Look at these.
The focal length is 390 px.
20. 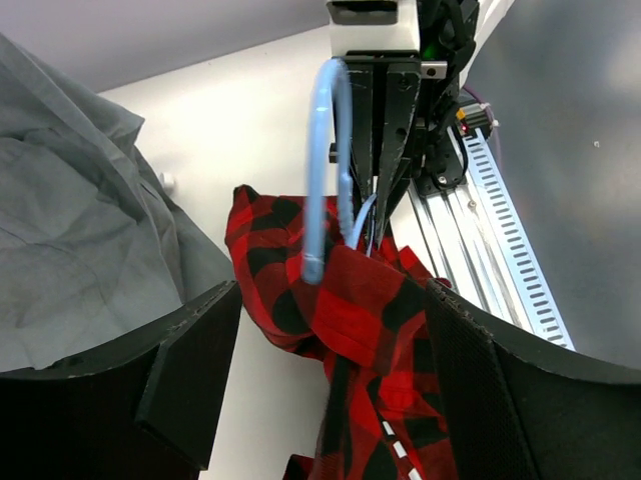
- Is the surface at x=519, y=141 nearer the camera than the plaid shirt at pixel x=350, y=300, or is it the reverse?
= plaid shirt at pixel x=350, y=300
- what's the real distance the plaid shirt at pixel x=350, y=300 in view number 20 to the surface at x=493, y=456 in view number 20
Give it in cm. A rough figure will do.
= 8
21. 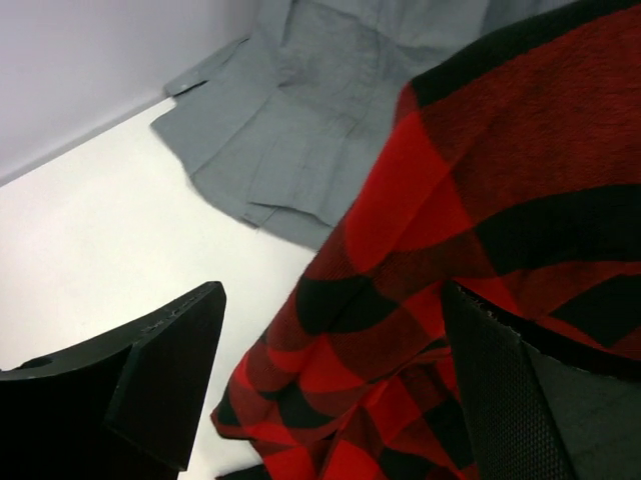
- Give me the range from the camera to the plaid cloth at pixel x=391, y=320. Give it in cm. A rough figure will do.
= 14
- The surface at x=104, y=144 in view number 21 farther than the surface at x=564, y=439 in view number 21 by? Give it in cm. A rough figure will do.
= 45
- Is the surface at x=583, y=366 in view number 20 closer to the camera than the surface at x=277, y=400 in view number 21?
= Yep.
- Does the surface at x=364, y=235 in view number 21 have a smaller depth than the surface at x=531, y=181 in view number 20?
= Yep.
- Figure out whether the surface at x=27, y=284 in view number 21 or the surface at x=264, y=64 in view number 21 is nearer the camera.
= surface at x=27, y=284 in view number 21
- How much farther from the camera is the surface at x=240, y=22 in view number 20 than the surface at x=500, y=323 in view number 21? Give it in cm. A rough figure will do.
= 59
